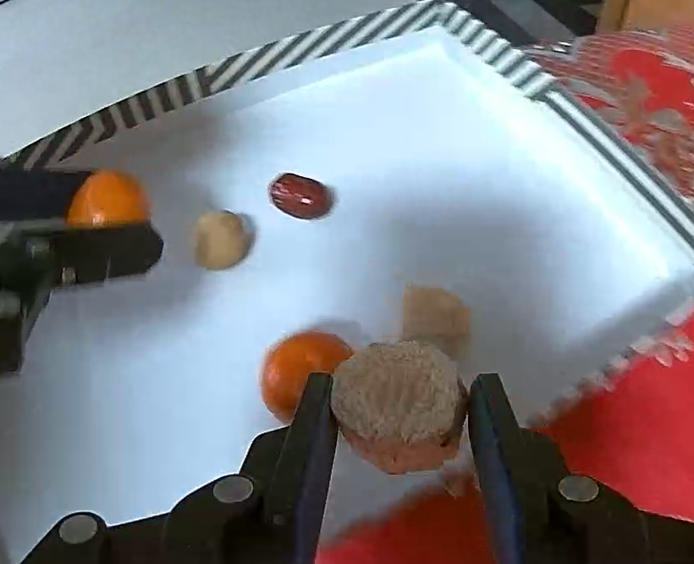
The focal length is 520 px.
1. In this picture, how far from the camera is point <96, 19>?
Options: 1903 millimeters | 1041 millimeters | 3477 millimeters | 6353 millimeters
1903 millimeters
2. From the camera's viewpoint, is point <173, 62> closer in than point <631, 540>?
Options: Yes | No
No
3. How far does point <452, 332> lie from the point of view of this shot?
Options: 60 millimeters | 34 millimeters | 180 millimeters | 104 millimeters
180 millimeters
4. Estimate the true distance between point <452, 332> and point <482, 35>.
Options: 176 millimeters | 327 millimeters
176 millimeters
5. Which is nearer in depth, point <482, 35> or point <503, 1>?
Options: point <482, 35> | point <503, 1>
point <482, 35>
6. Estimate how far point <631, 540> lies from point <401, 402> in the physical scene.
Options: 88 millimeters | 58 millimeters
58 millimeters
